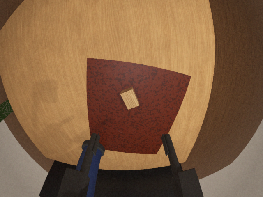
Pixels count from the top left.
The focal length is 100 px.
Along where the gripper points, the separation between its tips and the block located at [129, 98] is 12 cm.
